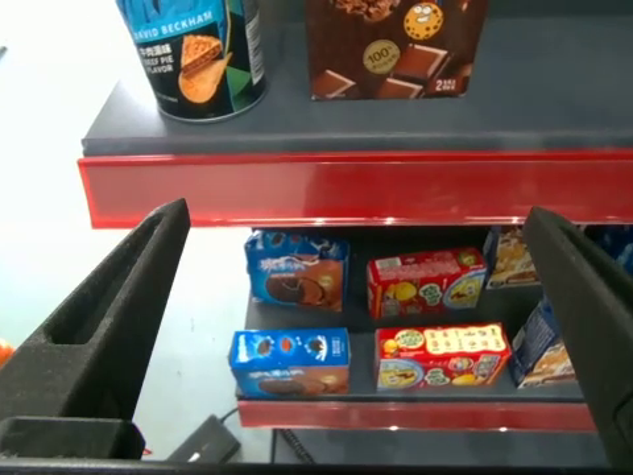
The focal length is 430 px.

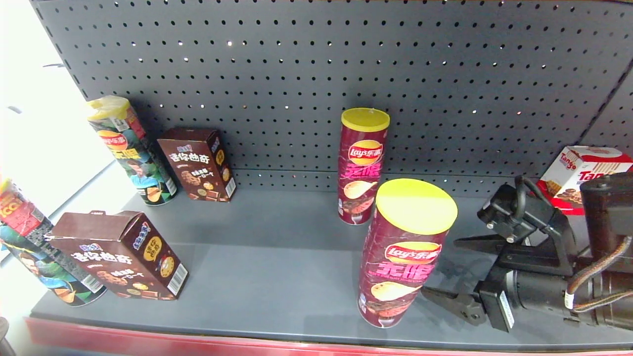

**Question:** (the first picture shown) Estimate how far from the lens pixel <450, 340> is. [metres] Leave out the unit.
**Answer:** 0.492

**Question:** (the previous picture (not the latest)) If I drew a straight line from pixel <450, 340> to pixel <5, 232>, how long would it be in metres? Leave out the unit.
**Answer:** 1.487

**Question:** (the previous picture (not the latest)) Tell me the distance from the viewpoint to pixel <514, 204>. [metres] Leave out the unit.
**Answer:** 0.233

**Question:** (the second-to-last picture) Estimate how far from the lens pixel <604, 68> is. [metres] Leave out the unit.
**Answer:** 0.260

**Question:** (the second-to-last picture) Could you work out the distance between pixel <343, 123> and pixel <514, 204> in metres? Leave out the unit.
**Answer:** 0.102

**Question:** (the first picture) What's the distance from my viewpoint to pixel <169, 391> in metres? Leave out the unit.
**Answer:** 1.052

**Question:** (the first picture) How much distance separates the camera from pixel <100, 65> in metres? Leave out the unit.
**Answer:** 1.990

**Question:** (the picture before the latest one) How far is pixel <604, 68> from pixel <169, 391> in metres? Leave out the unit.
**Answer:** 1.070

